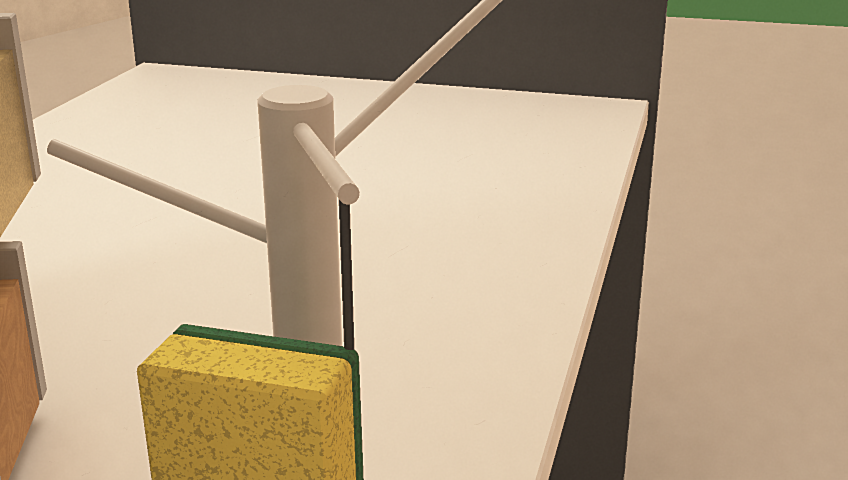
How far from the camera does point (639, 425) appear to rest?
1.760 meters

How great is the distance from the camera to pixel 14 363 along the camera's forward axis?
23.74 inches

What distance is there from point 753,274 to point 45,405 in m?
1.843

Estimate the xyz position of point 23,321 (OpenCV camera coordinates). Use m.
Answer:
(-0.231, 0.047, 0.624)

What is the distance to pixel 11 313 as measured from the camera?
23.68 inches

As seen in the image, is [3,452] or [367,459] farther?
[367,459]

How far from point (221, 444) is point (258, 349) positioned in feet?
0.099

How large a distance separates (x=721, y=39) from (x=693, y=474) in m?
2.800

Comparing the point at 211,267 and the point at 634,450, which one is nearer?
the point at 211,267

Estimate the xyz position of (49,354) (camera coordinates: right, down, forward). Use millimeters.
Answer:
(-252, 77, 730)

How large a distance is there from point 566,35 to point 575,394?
48.2 cm

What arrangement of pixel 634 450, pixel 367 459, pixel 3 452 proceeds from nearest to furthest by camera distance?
pixel 3 452 < pixel 367 459 < pixel 634 450

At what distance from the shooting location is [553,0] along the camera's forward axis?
123.9cm

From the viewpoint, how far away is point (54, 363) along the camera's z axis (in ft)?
2.360

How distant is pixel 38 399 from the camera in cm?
64.9

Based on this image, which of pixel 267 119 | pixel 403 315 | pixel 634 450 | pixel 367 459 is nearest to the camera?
pixel 267 119

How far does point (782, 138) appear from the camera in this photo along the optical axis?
3.059m

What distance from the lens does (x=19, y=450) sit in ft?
1.987

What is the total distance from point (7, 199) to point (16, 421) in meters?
0.124

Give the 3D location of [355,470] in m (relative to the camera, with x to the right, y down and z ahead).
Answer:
(-0.021, 0.072, 0.339)

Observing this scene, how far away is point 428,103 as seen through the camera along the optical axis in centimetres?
124.8

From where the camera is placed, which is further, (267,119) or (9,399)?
(9,399)
